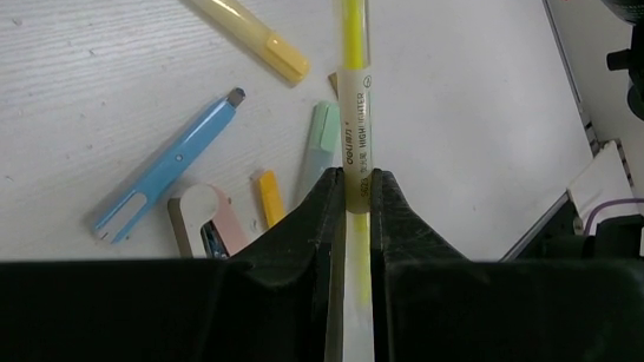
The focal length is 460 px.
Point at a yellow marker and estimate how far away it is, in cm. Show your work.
Pixel: (242, 26)
Opposite edges: (234, 39), (254, 16)
Size in pixels = sqrt((254 - 234)^2 + (39 - 16)^2) = 30 px
Actual size: about 2.6 cm
Depth = focal length * actual size / size in pixels = 460 * 2.6 / 30 = 39.9 cm
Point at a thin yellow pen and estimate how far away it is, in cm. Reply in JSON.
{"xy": [350, 15], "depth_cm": 12.1}
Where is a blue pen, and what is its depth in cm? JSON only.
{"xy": [171, 163], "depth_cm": 31.3}
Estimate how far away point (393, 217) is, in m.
0.10
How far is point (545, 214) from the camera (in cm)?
62.8
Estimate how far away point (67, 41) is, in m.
0.29
